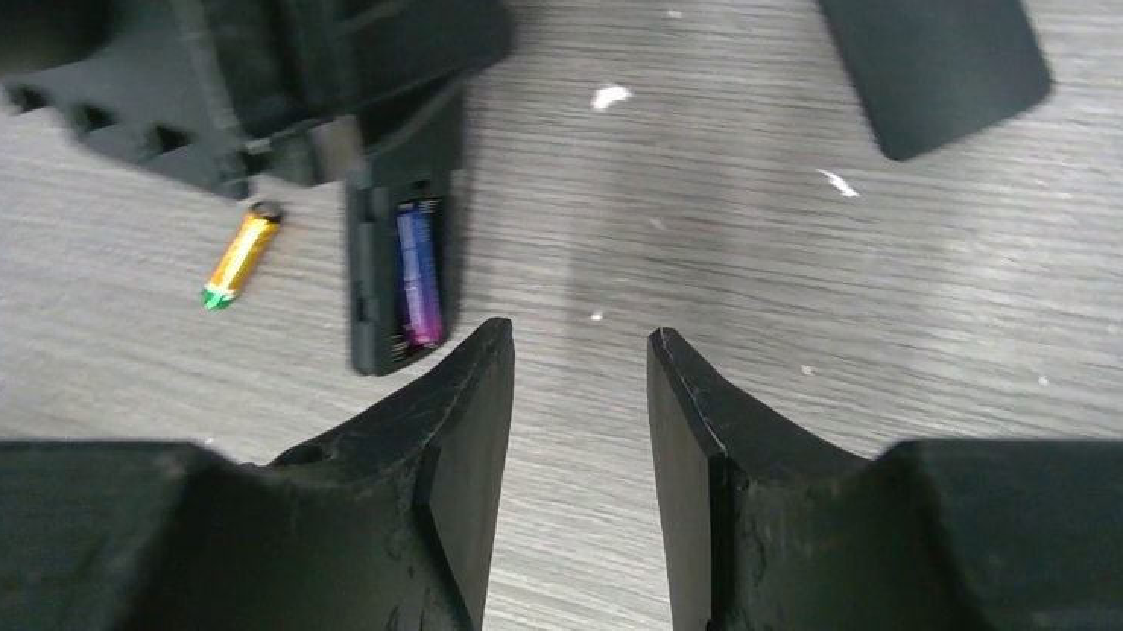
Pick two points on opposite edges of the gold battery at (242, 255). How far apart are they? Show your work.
True size ≈ 4.3 cm
Edge pixels: (212, 307), (274, 201)
Apparent size = √((274 - 212)² + (307 - 201)²) = 123 px
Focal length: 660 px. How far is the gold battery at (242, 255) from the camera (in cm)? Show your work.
Depth = focal length × true size / apparent size = 660 × 4.3 / 123 = 23.1 cm
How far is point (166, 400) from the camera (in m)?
0.256
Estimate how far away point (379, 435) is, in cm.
8.3
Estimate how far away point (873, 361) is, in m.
0.174
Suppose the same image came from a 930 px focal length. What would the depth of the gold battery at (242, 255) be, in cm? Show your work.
Depth = focal length × true size / apparent size = 930 × 4.3 / 123 = 32.5 cm
